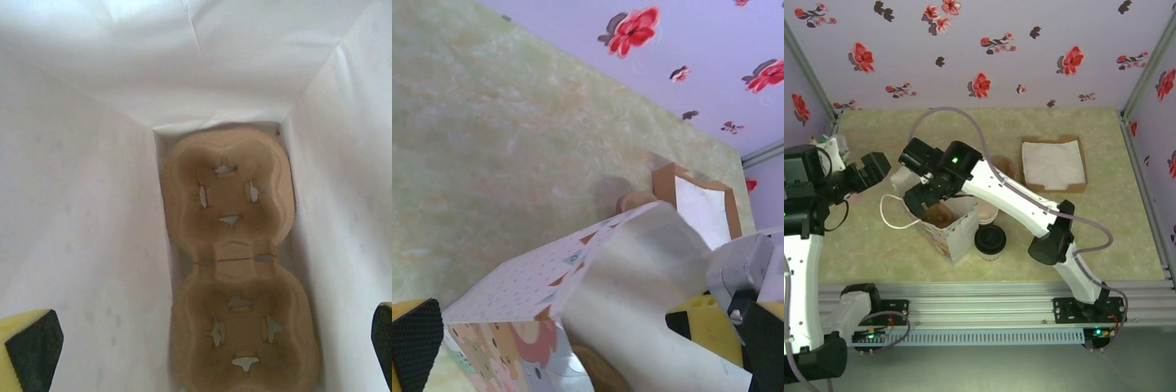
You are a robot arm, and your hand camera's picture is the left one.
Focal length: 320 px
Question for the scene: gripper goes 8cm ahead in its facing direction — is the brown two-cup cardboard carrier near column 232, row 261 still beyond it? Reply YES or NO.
YES
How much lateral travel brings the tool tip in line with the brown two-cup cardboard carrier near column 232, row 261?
right: 1.7cm
